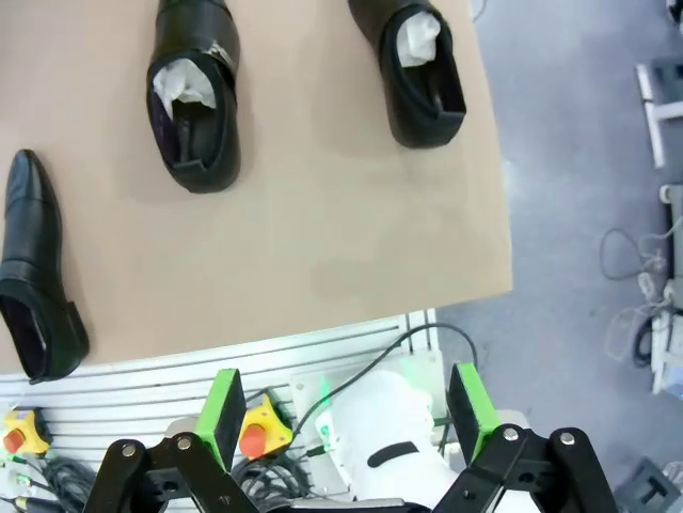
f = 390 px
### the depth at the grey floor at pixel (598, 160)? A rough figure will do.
Around 1385 millimetres.

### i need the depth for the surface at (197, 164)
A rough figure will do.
297 millimetres from the camera.

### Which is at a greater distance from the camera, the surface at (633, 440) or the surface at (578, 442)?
The more distant is the surface at (633, 440).

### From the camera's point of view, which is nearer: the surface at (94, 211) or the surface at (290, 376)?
The surface at (94, 211), it seems.

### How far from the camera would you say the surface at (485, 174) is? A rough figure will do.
426 millimetres from the camera.

